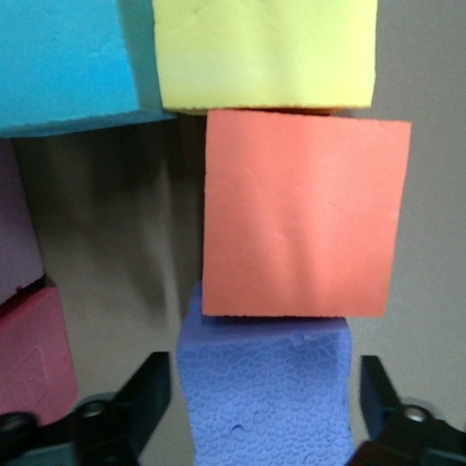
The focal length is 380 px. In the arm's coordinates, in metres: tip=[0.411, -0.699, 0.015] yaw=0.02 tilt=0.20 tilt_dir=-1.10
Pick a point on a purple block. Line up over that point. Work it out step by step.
Purple block: at (265, 393)
Spot straight below the gripper: (265, 379)
Gap right in the image ≈ -0.001 m
Gap up in the image ≈ 0.020 m (as if seen from straight overhead; perspective puts the point's pixel below the landing spot)
Image right, in the arm's axes = (cos(yaw), sin(yaw)) = (cos(0.02), sin(0.02)) = (1.000, 0.020)
Image up, in the arm's axes = (-sin(yaw), cos(yaw)) = (-0.020, 1.000)
Move = gap right × image right + gap up × image up = -0.001 × (1.000, 0.020) + 0.020 × (-0.020, 1.000) = (-0.001, 0.020) m
Target = tip + move = (0.411, -0.699) + (-0.001, 0.020) = (0.410, -0.679) m
Length of the move = √((-0.001)² + 0.020²) = 0.02002 m
Lined up before moving (within 0.02 m)? 0.02002 ≥ 0.02, so no
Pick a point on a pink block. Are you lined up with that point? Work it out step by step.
Pink block: at (19, 354)
Spot straight below the gripper: (265, 379)
Gap right in the image ≈ -0.093 m
Gap up in the image ≈ 0.026 m
Image right, in the arm's axes = (cos(yaw), sin(yaw)) = (cos(0.02), sin(0.02)) = (1.000, 0.020)
Image up, in the arm's axes = (-sin(yaw), cos(yaw)) = (-0.020, 1.000)
Move = gap right × image right + gap up × image up = -0.093 × (1.000, 0.020) + 0.026 × (-0.020, 1.000) = (-0.094, 0.024) m
Target = tip + move = (0.411, -0.699) + (-0.094, 0.024) = (0.317, -0.675) m
Length of the move = √((-0.094)² + 0.024²) = 0.097 m
Lined up (within 0.02 m)? 0.097 ≥ 0.02, so no
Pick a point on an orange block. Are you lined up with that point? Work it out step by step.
Orange block: at (307, 215)
Spot straight below the gripper: (265, 379)
Gap right in the image ≈ 0.014 m
Gap up in the image ≈ 0.081 m
Image right, in the arm's axes = (cos(yaw), sin(yaw)) = (cos(0.02), sin(0.02)) = (1.000, 0.020)
Image up, in the arm's axes = (-sin(yaw), cos(yaw)) = (-0.020, 1.000)
Move = gap right × image right + gap up × image up = 0.014 × (1.000, 0.020) + 0.081 × (-0.020, 1.000) = (0.012, 0.081) m
Target = tip + move = (0.411, -0.699) + (0.012, 0.081) = (0.423, -0.618) m
Length of the move = √(0.012² + 0.081²) = 0.082 m
Lined up (within 0.02 m)? 0.082 ≥ 0.02, so no
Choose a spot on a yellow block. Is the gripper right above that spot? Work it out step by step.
Yellow block: at (267, 53)
Spot straight below the gripper: (265, 379)
Gap right in the image ≈ 0.004 m
Gap up in the image ≈ 0.124 m
Image right, in the arm's axes = (cos(yaw), sin(yaw)) = (cos(0.02), sin(0.02)) = (1.000, 0.020)
Image up, in the arm's axes = (-sin(yaw), cos(yaw)) = (-0.020, 1.000)
Move = gap right × image right + gap up × image up = 0.004 × (1.000, 0.020) + 0.124 × (-0.020, 1.000) = (0.002, 0.124) m
Target = tip + move = (0.411, -0.699) + (0.002, 0.124) = (0.413, -0.575) m
Length of the move = √(0.002² + 0.124²) = 0.124 m
Lined up (within 0.02 m)? 0.124 ≥ 0.02, so no
